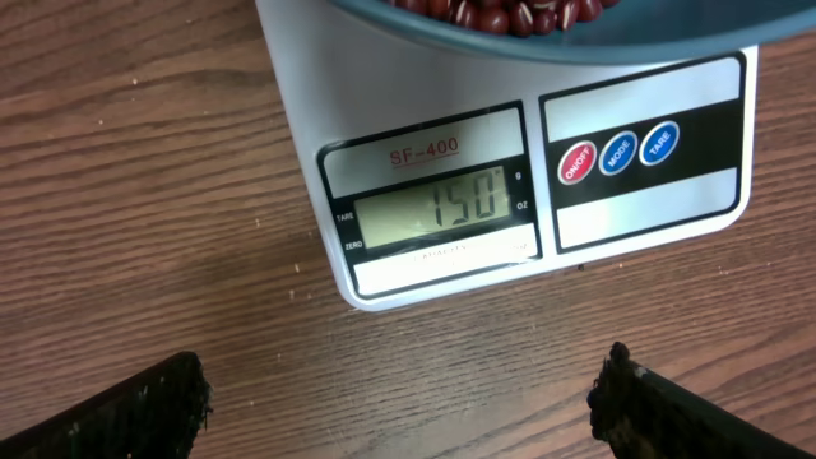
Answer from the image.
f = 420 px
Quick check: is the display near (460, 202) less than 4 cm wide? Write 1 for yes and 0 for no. 1
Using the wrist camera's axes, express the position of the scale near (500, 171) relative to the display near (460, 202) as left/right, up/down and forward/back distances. 1.3 cm right, 1.0 cm up, 0.2 cm back
